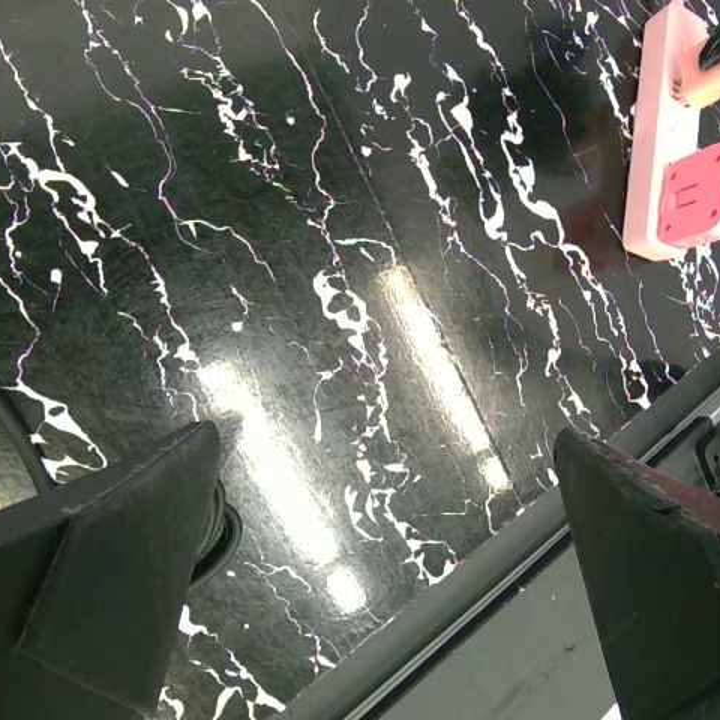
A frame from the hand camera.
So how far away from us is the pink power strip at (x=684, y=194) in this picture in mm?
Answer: 412
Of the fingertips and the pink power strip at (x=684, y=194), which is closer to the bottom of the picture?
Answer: the fingertips
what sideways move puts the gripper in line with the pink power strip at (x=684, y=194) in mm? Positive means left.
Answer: -206
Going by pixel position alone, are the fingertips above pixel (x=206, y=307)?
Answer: no
